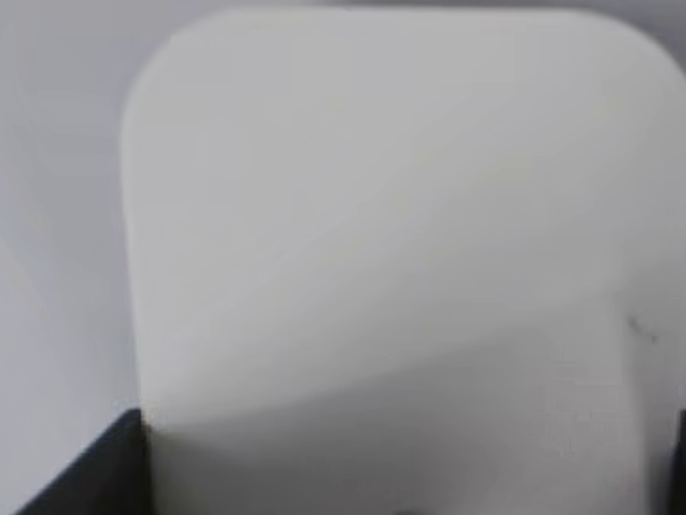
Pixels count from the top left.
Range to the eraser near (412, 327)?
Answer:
100 mm
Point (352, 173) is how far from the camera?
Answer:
97 mm
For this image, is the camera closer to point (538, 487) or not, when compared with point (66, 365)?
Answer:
Yes
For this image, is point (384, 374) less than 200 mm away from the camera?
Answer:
Yes
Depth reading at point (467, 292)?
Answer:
98 mm
